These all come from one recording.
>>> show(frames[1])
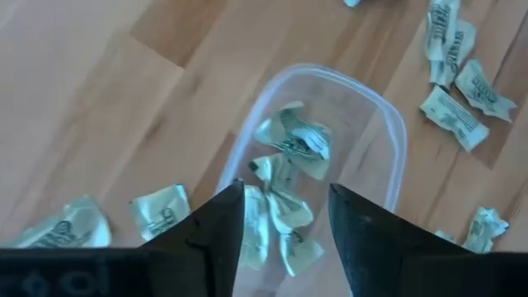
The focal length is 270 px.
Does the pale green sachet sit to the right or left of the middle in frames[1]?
left
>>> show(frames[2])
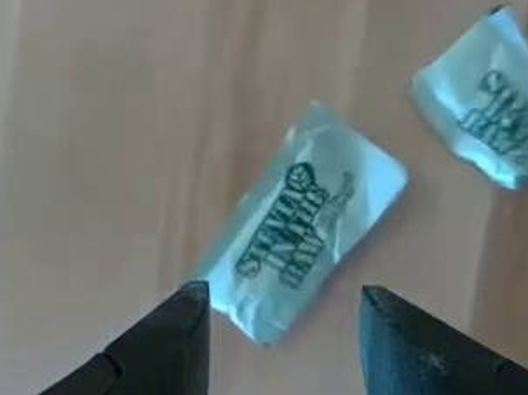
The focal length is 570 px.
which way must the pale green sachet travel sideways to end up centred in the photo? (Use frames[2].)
left
